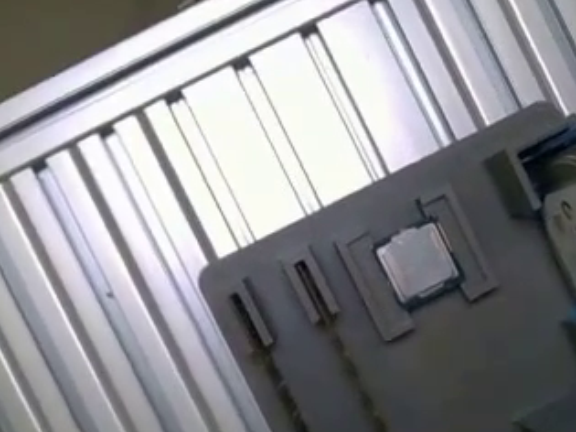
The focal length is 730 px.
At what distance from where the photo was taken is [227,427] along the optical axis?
37.2 centimetres

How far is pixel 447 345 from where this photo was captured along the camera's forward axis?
14.38 inches

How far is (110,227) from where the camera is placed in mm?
382

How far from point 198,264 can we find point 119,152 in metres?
0.071

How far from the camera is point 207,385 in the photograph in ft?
1.227

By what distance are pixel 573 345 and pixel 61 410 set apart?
0.269 meters

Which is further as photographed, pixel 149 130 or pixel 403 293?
pixel 149 130

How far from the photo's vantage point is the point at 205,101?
15.20 inches

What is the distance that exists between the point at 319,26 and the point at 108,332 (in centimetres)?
19.4

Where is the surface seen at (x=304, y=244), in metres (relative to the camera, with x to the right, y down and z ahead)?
(0.009, 0.015, 0.368)

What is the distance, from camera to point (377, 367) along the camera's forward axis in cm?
36.4

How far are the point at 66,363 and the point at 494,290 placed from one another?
226 millimetres

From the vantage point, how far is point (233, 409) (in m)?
0.373

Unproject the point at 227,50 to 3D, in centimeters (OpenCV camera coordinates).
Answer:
(-3.1, -8.5, 38.8)

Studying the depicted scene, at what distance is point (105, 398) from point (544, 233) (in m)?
0.244

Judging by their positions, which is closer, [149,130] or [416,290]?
[416,290]

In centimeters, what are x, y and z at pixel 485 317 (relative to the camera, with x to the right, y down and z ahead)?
(10.2, 5.2, 36.6)

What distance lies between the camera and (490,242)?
369mm

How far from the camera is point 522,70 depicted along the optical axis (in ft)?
1.260

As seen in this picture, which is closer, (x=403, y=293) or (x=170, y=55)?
(x=403, y=293)
